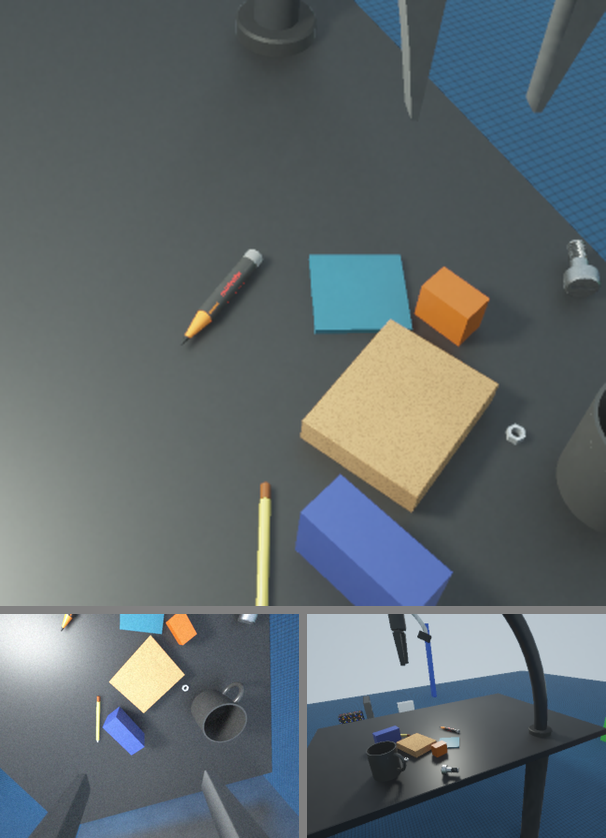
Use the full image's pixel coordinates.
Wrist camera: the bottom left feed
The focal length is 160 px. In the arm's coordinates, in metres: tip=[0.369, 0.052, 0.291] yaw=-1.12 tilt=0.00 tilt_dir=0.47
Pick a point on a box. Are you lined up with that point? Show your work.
Box: pixel (147, 675)
Going straight down, the gripper lands at: (144, 675)
Error right in the picture ≈ 0.007 m
Error up in the picture ≈ 0.000 m
Picture right, in the arm's axes = (cos(yaw), sin(yaw)) = (cos(-1.12), sin(-1.12)) = (0.436, -0.900)
Picture up, in the arm's axes = (-sin(yaw), cos(yaw)) = (0.900, 0.436)
Move = error right · picture right + error up · picture up = 0.007 · (0.436, -0.900) + 0.000 · (0.900, 0.436) = (0.003, -0.006) m
Target = tip + move = (0.369, 0.052) + (0.003, -0.006) = (0.372, 0.046) m
Length of the move = √(0.003² + (-0.006)²) = 0.007 m
Lined up (within 0.02 m)? 0.007 < 0.02, so yes
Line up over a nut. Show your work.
Nut: pixel (186, 689)
Going straight down, the gripper lands at: (144, 675)
Error right in the picture ≈ 0.097 m
Error up in the picture ≈ -0.036 m
Picture right, in the arm's axes = (cos(yaw), sin(yaw)) = (cos(-1.12), sin(-1.12)) = (0.436, -0.900)
Picture up, in the arm's axes = (-sin(yaw), cos(yaw)) = (0.900, 0.436)
Move = error right · picture right + error up · picture up = 0.097 · (0.436, -0.900) + (-0.036) · (0.900, 0.436) = (0.010, -0.103) m
Target = tip + move = (0.369, 0.052) + (0.010, -0.103) = (0.379, -0.051) m
Length of the move = √(0.010² + (-0.103)²) = 0.103 m
Already lined up (within 0.02 m)? 0.103 ≥ 0.02, so no
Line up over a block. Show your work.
Block: pixel (181, 628)
Going straight down, the gripper lands at: (144, 675)
Error right in the picture ≈ 0.067 m
Error up in the picture ≈ 0.084 m
Picture right, in the arm's axes = (cos(yaw), sin(yaw)) = (cos(-1.12), sin(-1.12)) = (0.436, -0.900)
Picture up, in the arm's axes = (-sin(yaw), cos(yaw)) = (0.900, 0.436)
Move = error right · picture right + error up · picture up = 0.067 · (0.436, -0.900) + 0.084 · (0.900, 0.436) = (0.105, -0.024) m
Target = tip + move = (0.369, 0.052) + (0.105, -0.024) = (0.474, 0.028) m
Length of the move = √(0.105² + (-0.024)²) = 0.108 m
Already lined up (within 0.02 m)? 0.108 ≥ 0.02, so no
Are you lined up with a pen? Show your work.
Pen: pixel (98, 718)
Going straight down, the gripper lands at: (144, 675)
Error right in the picture ≈ -0.115 m
Error up in the picture ≈ -0.104 m
Picture right, in the arm's axes = (cos(yaw), sin(yaw)) = (cos(-1.12), sin(-1.12)) = (0.436, -0.900)
Picture up, in the arm's axes = (-sin(yaw), cos(yaw)) = (0.900, 0.436)
Move = error right · picture right + error up · picture up = -0.115 · (0.436, -0.900) + (-0.104) · (0.900, 0.436) = (-0.144, 0.058) m
Target = tip + move = (0.369, 0.052) + (-0.144, 0.058) = (0.225, 0.110) m
Length of the move = √((-0.144)² + 0.058²) = 0.155 m
Lined up (within 0.02 m)? 0.155 ≥ 0.02, so no
